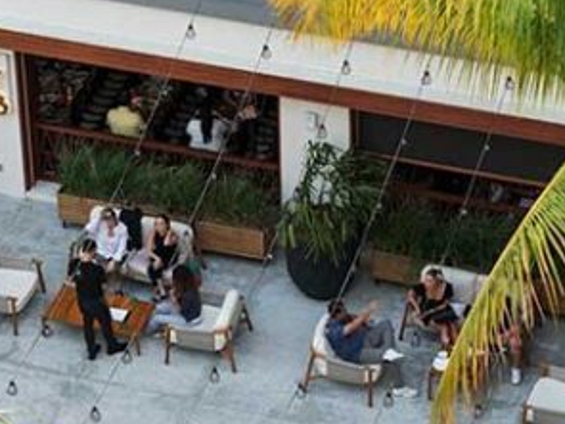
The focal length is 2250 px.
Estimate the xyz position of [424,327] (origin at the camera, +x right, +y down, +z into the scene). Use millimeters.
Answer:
(1483, 1207, 23736)

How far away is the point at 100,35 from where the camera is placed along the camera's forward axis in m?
24.3

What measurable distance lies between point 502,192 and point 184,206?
3545 millimetres

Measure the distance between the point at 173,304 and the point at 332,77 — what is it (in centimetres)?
293

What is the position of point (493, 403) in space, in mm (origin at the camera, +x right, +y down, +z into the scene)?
(2147, 1957, 23141)

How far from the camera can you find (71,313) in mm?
24304

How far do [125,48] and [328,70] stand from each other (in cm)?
230

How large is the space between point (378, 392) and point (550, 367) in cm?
179

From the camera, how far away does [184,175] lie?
2514 cm

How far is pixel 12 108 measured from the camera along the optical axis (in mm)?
25829

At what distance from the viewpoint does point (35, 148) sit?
2627 cm

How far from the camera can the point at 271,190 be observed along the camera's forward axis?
82.3ft

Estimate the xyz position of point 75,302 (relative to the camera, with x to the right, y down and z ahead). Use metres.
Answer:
(-2.25, 0.98, 24.36)

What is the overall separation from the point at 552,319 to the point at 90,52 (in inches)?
226

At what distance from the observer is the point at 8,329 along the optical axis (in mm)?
24547

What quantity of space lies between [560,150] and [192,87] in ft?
15.0

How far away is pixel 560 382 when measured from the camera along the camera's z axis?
897 inches

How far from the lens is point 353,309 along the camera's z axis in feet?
80.6
